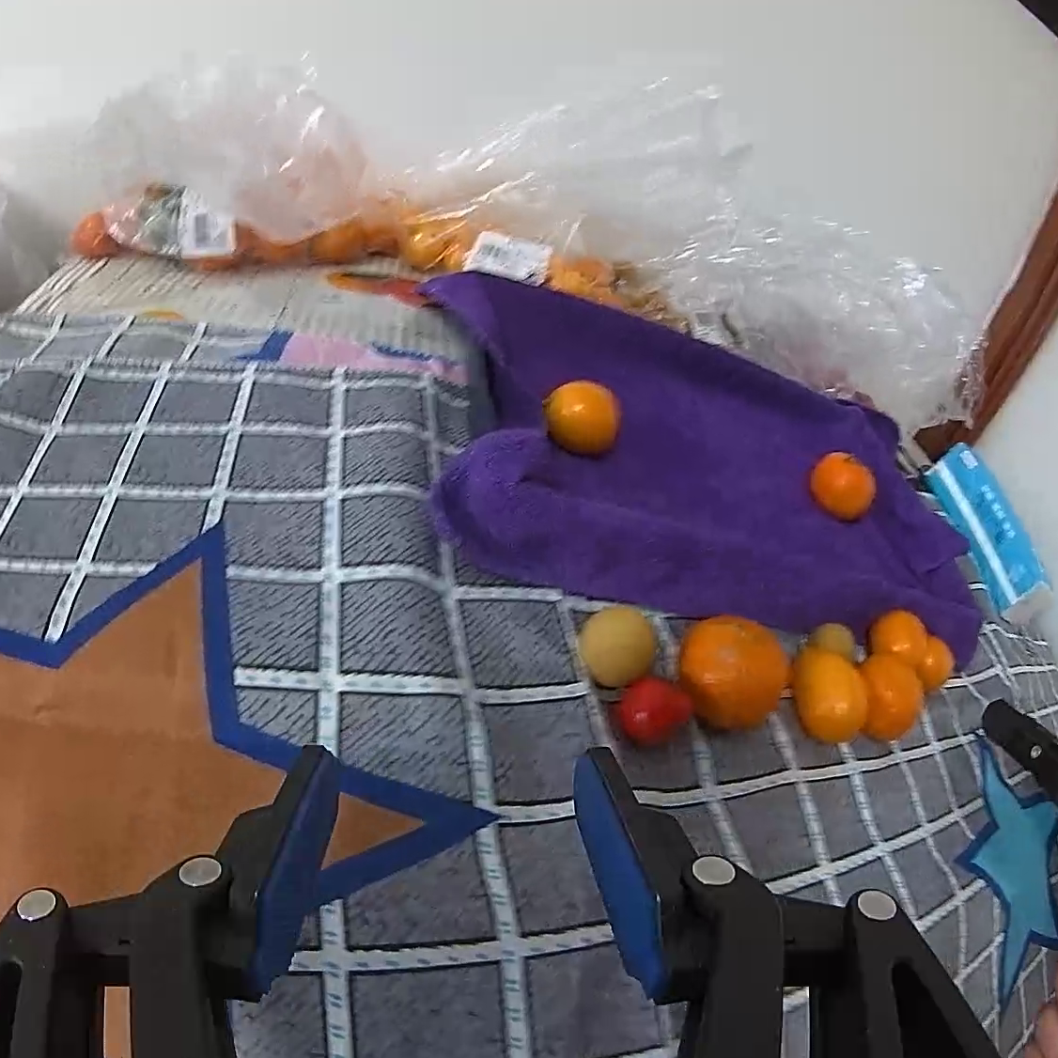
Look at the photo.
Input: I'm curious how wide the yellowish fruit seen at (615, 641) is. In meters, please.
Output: 0.025 m.
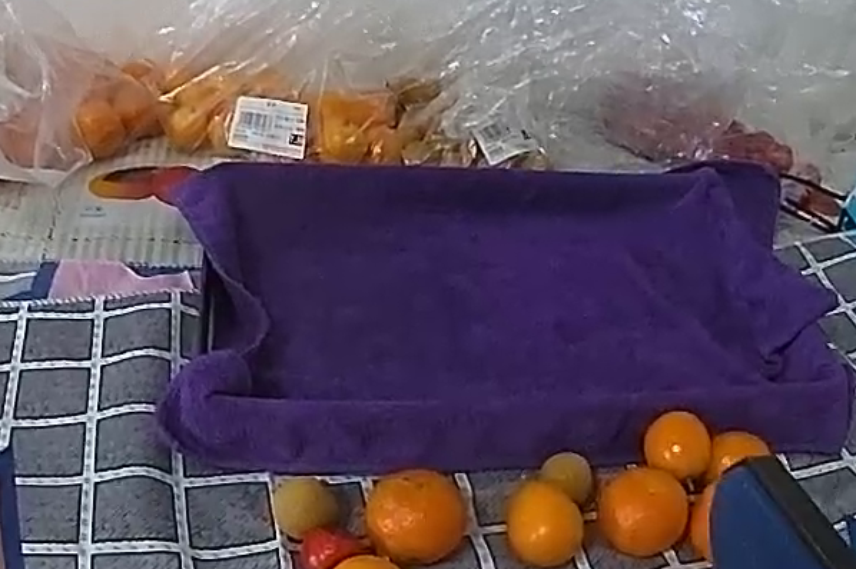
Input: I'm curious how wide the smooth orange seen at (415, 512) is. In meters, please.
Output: 0.041 m.
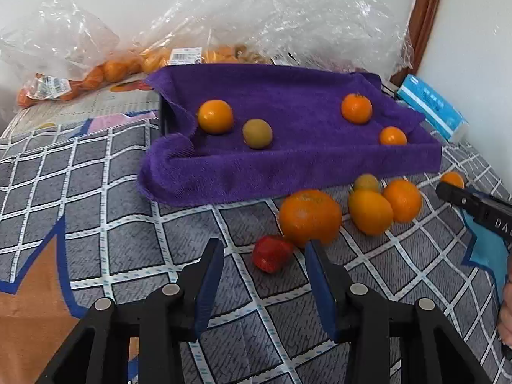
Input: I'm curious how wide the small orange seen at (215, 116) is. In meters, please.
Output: 0.033 m.
